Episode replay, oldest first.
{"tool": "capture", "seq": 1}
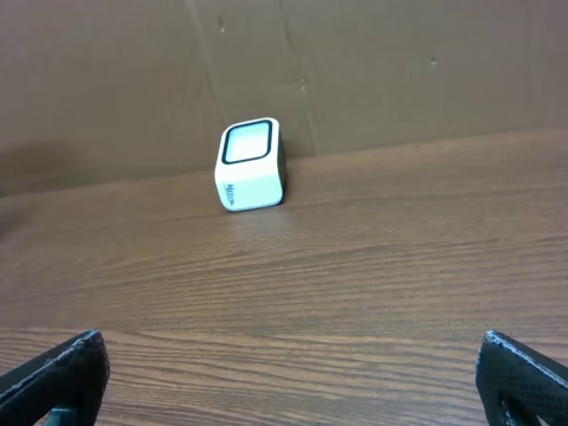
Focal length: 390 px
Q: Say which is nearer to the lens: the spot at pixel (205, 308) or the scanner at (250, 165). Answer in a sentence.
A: Weighing the spot at pixel (205, 308) against the scanner at (250, 165) for camera distance, the nearer is the spot at pixel (205, 308).
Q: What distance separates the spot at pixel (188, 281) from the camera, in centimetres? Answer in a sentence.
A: The distance from the camera to the spot at pixel (188, 281) is 43.5 cm.
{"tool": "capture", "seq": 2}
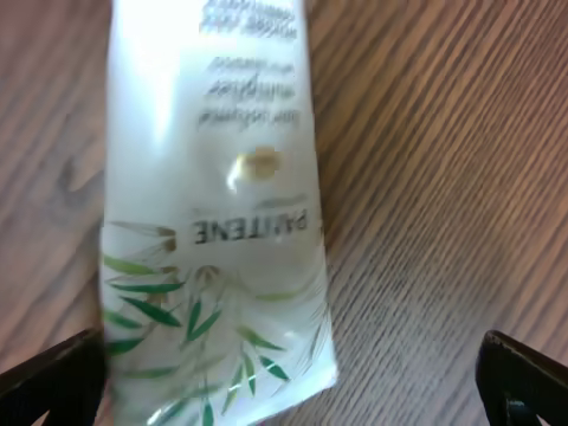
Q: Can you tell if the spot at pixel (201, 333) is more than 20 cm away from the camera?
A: no
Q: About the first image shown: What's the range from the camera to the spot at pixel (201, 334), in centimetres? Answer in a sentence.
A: The spot at pixel (201, 334) is at a depth of 35.8 cm.
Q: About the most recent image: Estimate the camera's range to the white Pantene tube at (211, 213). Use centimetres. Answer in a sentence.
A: The distance between the lens and the white Pantene tube at (211, 213) is 9.9 cm.
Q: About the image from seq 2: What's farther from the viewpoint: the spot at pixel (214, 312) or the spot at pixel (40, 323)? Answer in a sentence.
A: Comparing how far the spot at pixel (214, 312) and the spot at pixel (40, 323) are from the camera, the farther is the spot at pixel (40, 323).
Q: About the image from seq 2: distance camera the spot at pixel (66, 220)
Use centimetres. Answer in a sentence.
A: From where the picture was taken, the spot at pixel (66, 220) is about 12.3 cm away.
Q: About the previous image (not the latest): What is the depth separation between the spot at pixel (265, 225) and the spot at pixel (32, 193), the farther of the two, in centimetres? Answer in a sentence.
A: Relative to the spot at pixel (265, 225), the spot at pixel (32, 193) is further back by 36.3 cm.
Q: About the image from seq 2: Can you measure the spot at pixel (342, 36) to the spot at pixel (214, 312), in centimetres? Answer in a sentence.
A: The segment joining the spot at pixel (342, 36) and the spot at pixel (214, 312) has a length of 10.1 cm.
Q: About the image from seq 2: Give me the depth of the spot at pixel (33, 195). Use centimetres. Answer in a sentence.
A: The camera sees the spot at pixel (33, 195) at a depth of 12.2 cm.
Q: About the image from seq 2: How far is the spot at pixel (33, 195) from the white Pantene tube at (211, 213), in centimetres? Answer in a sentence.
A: The real-world distance between the spot at pixel (33, 195) and the white Pantene tube at (211, 213) is approximately 6.5 cm.
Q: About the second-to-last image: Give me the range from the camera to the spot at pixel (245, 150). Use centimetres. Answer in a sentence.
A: From the lens, the spot at pixel (245, 150) is about 53.9 cm away.
